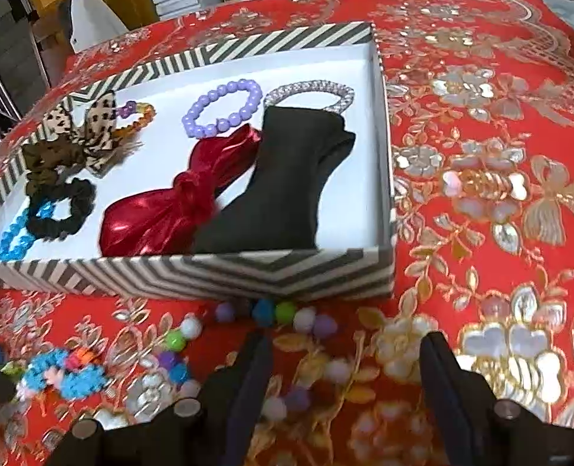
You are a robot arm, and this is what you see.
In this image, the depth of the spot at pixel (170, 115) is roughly 11 inches.
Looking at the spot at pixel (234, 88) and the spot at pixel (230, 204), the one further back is the spot at pixel (234, 88).
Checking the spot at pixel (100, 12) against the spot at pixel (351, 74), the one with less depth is the spot at pixel (351, 74).
